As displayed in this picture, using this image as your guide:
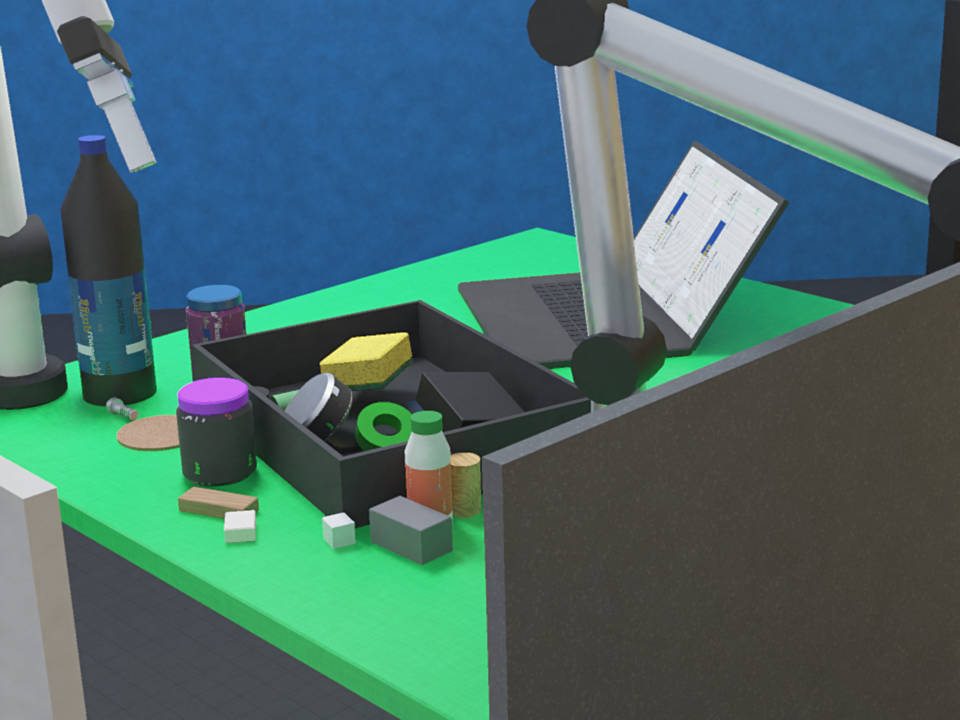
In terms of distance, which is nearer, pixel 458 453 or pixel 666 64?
pixel 666 64

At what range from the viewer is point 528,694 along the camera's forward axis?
118.2 cm

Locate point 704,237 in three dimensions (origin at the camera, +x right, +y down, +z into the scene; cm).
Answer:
(29.4, -16.0, 209.4)

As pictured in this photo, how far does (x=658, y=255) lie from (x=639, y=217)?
9.604 feet

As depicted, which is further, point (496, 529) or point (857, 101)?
point (857, 101)

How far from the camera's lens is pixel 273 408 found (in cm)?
166.1

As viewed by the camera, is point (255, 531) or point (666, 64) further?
point (255, 531)

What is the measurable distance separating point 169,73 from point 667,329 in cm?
313.8

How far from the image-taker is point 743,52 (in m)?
4.937

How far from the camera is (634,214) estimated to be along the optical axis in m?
5.091

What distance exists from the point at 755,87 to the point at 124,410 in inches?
33.45

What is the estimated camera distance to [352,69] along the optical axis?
4875mm

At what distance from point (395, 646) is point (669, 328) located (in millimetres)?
828

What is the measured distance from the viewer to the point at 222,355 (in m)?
1.872

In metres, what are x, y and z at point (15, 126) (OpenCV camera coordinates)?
(-1.412, -0.710, 4.865)

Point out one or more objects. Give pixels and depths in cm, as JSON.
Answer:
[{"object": "laptop", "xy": [671, 260], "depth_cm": 215.2}, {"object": "box", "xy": [411, 530], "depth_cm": 148.0}]

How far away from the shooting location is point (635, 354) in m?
1.482

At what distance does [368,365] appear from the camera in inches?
70.11
